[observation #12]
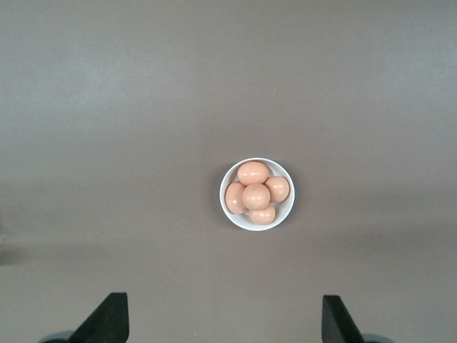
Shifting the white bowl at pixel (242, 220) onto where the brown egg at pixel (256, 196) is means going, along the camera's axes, 2.2 centimeters to the right, 4.2 centimeters up and 4.3 centimeters back.
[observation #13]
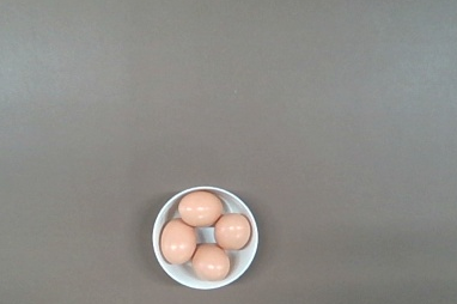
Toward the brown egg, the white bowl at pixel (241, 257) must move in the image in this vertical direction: up.
